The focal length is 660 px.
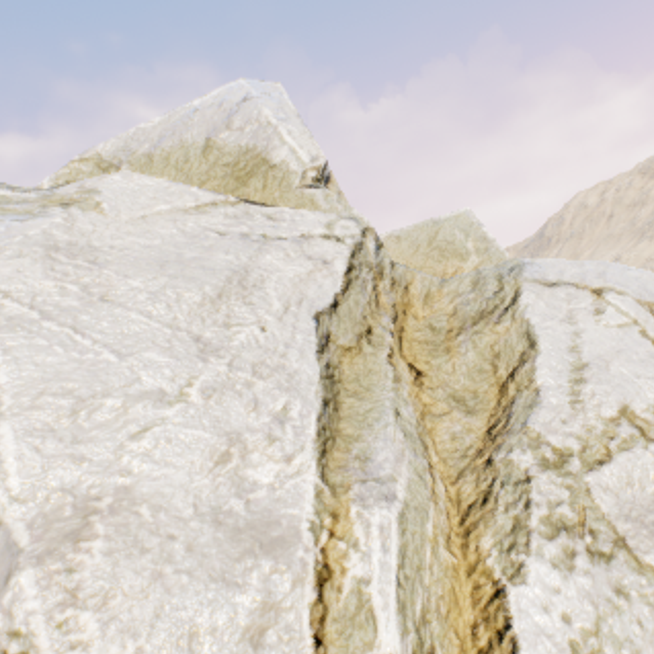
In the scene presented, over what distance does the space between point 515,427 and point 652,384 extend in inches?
80.0

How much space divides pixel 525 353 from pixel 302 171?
406cm

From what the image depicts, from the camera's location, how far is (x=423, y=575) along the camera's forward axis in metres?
5.45

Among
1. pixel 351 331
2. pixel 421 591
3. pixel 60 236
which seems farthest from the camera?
pixel 351 331

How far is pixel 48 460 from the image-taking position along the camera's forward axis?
17.1ft

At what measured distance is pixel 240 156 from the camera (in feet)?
32.1

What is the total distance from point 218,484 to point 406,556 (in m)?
1.59

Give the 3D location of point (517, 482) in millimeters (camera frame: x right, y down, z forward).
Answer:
(1843, 1483, 6175)

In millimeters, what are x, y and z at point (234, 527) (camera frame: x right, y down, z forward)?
(-631, 1456, 5098)

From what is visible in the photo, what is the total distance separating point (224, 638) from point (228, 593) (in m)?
0.29

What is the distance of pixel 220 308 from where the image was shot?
6.89 meters

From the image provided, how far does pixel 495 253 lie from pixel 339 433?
9.30m

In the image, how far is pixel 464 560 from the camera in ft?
19.6

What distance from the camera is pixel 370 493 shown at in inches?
225

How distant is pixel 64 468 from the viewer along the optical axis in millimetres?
5187

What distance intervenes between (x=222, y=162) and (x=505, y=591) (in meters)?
7.03

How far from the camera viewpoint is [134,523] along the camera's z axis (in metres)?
4.98

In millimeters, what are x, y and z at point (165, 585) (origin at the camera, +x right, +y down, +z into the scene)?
(-1023, 1691, 4703)

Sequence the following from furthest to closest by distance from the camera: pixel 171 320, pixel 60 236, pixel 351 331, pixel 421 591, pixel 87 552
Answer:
pixel 351 331
pixel 60 236
pixel 171 320
pixel 421 591
pixel 87 552

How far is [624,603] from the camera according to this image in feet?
18.0

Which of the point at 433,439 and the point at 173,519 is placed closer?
the point at 173,519

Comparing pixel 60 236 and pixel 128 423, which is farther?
pixel 60 236

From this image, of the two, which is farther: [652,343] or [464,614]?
[652,343]
